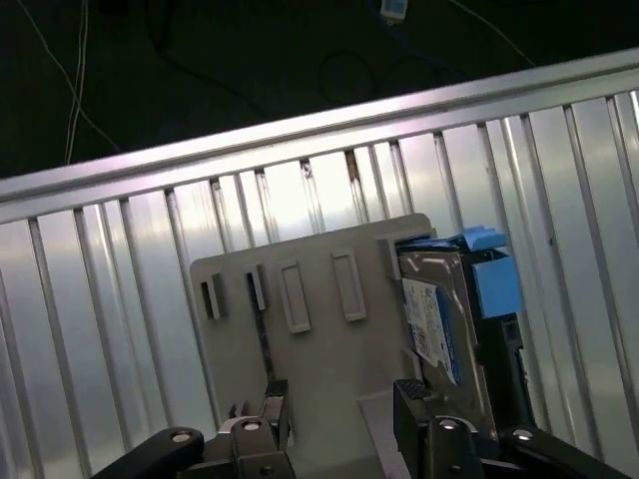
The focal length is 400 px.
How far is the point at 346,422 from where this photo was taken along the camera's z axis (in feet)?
1.086

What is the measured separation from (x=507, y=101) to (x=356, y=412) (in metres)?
0.299

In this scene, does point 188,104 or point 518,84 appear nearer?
point 518,84

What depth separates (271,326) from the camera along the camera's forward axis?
33.1 centimetres

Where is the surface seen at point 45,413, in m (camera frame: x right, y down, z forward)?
(-0.231, 0.145, 0.333)

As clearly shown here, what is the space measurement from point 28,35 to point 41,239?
1.201 meters

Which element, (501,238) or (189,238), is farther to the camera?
(189,238)

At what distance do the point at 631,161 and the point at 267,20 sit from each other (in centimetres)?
108.8

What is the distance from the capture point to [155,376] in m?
0.337

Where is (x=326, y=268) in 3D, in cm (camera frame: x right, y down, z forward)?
(0.8, 2.1, 33.1)

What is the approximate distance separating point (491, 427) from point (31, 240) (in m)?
0.371

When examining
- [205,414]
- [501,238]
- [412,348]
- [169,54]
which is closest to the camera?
[501,238]

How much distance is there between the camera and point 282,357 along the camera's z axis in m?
0.331

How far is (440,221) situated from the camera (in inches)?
13.56

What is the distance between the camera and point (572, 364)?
1.125 ft

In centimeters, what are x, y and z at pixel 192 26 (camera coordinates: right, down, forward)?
(-36.8, -64.2, 115.9)

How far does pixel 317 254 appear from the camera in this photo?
33.1cm

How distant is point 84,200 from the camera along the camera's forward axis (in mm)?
336

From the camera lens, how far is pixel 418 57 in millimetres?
1170

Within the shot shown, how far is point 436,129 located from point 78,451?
41.5cm

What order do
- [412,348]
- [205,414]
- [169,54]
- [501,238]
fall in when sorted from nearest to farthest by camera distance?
[501,238], [412,348], [205,414], [169,54]

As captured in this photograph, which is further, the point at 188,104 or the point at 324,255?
the point at 188,104

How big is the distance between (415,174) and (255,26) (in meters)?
1.037
